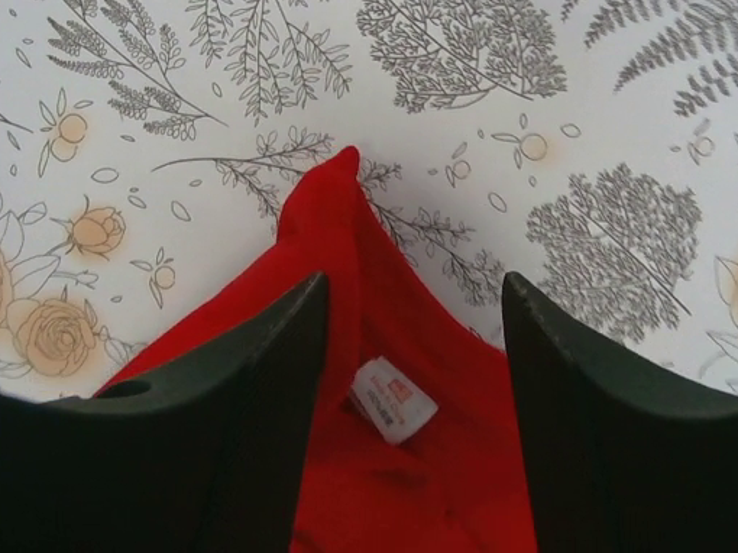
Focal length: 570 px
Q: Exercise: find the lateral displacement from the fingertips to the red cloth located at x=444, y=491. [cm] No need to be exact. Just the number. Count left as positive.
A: -1
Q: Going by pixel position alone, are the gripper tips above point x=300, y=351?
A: yes
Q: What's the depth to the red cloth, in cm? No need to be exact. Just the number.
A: 18
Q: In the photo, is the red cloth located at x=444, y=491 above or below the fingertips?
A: below
